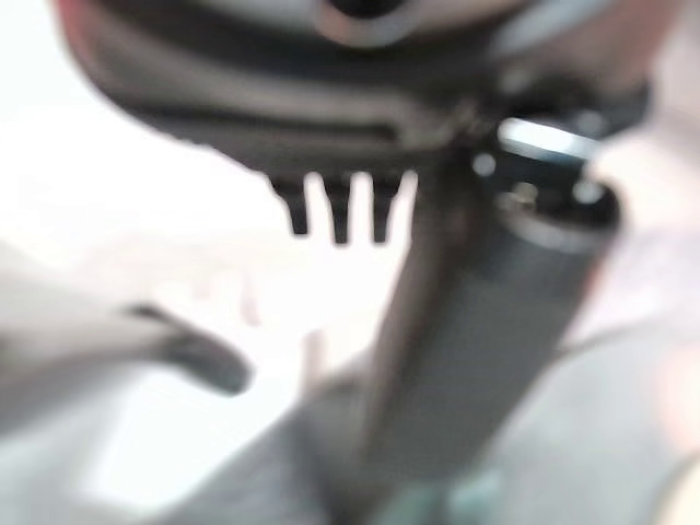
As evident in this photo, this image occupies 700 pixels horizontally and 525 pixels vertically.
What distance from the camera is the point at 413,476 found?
0.087 meters

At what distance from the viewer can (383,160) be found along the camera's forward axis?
6.3cm

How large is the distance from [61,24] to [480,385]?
0.274 ft

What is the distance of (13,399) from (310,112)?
0.182m

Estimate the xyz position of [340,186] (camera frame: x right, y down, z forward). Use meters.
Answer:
(-0.011, -0.039, 0.145)

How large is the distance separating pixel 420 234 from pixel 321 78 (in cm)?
3.2

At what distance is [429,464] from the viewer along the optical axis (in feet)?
0.270

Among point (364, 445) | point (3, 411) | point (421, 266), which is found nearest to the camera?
point (421, 266)

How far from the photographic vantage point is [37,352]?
16.4cm

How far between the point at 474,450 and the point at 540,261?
2.02 inches

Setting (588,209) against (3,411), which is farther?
(3,411)

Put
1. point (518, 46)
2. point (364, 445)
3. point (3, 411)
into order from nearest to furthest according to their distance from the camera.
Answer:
point (518, 46) → point (364, 445) → point (3, 411)

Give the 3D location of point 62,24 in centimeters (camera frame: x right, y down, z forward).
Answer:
(-3.8, -3.2, 4.1)

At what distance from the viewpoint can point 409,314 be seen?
6.7cm

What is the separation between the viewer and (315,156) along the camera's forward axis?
0.064 meters

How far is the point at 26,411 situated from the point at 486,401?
19.6 centimetres

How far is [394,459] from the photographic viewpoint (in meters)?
0.084

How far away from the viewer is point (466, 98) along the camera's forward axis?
46 millimetres

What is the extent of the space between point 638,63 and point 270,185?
0.122 meters

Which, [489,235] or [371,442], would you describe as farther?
[371,442]

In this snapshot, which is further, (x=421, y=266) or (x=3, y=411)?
(x=3, y=411)

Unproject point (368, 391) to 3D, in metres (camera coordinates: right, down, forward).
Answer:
(0.000, 0.030, 0.087)

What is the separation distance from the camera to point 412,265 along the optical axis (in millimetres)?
66
